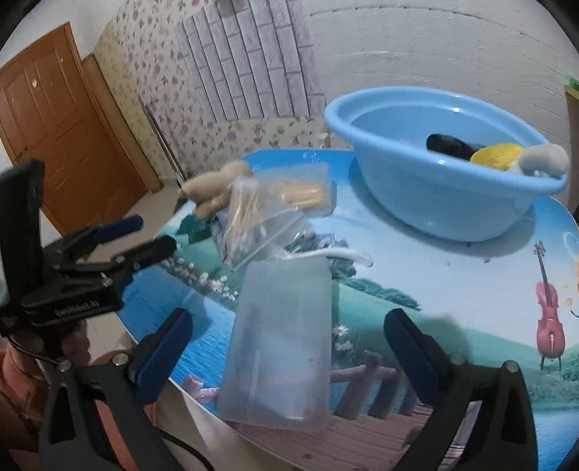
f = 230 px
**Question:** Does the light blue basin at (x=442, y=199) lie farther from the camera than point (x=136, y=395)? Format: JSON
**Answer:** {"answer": true}

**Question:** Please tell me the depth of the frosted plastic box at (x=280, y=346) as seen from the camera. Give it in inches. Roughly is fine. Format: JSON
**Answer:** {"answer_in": 5}

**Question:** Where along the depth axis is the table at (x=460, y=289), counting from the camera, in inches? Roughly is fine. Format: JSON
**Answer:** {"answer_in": 5}

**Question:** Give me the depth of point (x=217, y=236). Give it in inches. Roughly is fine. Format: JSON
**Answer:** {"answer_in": 8}

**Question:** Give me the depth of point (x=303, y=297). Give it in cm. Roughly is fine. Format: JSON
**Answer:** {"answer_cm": 14}

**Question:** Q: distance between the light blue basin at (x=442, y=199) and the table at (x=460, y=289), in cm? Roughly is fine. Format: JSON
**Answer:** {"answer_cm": 7}

